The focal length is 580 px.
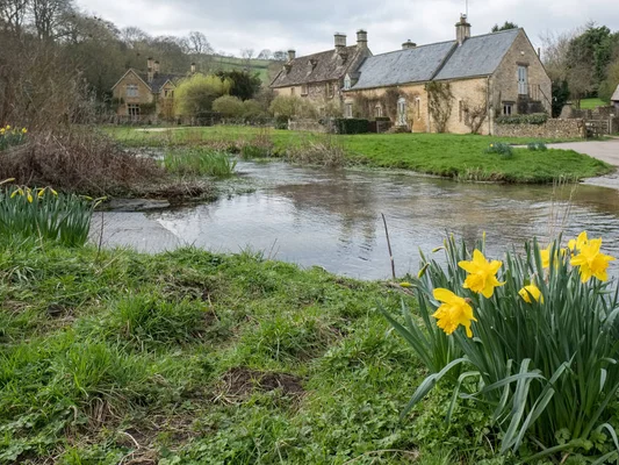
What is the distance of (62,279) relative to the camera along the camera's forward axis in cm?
415

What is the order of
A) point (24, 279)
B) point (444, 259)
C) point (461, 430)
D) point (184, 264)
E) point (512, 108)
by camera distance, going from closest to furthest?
point (461, 430)
point (24, 279)
point (184, 264)
point (444, 259)
point (512, 108)

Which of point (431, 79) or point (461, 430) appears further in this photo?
point (431, 79)

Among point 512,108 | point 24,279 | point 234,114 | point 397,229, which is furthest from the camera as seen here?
point 234,114

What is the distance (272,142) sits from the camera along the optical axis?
2638 cm

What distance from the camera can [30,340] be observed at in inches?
130

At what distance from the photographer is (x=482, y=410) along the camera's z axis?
249 centimetres

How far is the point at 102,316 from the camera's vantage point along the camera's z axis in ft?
11.9

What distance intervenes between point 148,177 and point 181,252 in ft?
26.2

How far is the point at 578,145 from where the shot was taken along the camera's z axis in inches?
1006

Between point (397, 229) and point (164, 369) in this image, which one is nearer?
point (164, 369)

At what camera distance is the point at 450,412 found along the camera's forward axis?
7.33 feet

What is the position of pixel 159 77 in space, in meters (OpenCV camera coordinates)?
(-16.74, -17.32, 64.22)

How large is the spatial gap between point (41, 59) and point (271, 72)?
57214 millimetres

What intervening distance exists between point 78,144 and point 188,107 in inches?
1668

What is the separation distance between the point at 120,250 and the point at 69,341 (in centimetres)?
220

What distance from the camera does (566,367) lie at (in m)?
2.20

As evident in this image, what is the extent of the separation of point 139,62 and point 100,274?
63025 millimetres

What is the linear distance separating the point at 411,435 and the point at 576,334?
0.81 m

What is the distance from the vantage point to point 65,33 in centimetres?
4104

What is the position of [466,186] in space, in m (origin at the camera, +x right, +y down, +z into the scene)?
(4.18, -1.22, 15.51)

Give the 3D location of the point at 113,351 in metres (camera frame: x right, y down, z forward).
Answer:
(-1.07, 0.65, 3.11)
